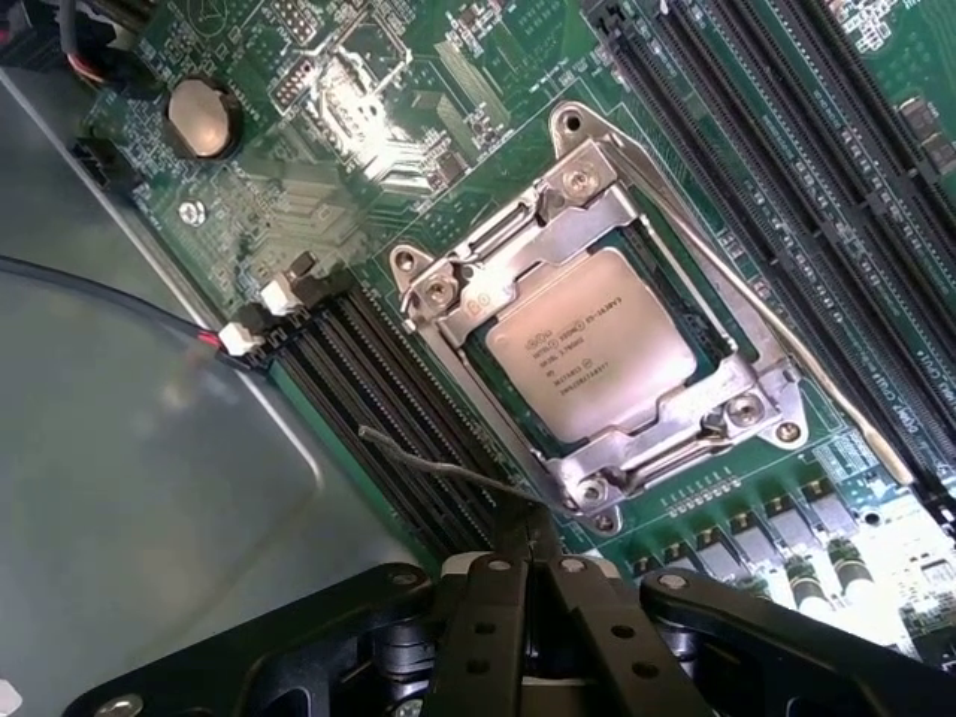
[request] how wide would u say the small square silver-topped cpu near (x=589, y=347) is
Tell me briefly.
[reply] The small square silver-topped cpu near (x=589, y=347): about 43 mm.
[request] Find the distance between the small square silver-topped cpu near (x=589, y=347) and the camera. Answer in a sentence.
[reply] The small square silver-topped cpu near (x=589, y=347) sits about 151 mm away.
